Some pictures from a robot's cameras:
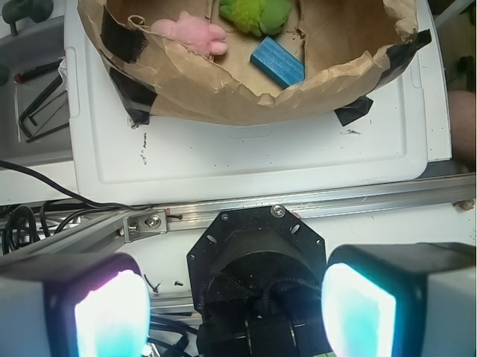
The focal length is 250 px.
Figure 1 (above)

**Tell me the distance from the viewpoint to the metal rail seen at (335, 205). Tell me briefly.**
The depth is 10.2 inches.

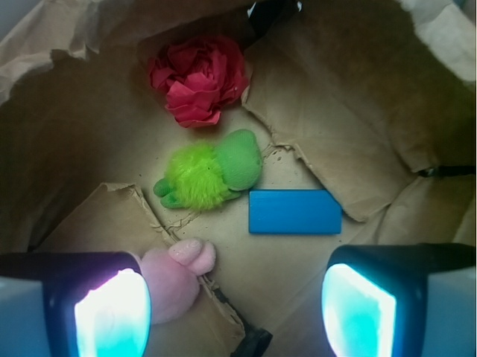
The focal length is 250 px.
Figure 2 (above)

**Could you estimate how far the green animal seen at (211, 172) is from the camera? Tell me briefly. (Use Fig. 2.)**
About 5.4 inches.

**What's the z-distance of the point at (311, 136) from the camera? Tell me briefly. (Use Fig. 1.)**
Maybe 10.5 inches.

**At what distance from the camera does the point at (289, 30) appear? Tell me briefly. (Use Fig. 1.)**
Around 10.9 inches.

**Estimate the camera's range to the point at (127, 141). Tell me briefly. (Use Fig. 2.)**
It's about 6.6 inches away.

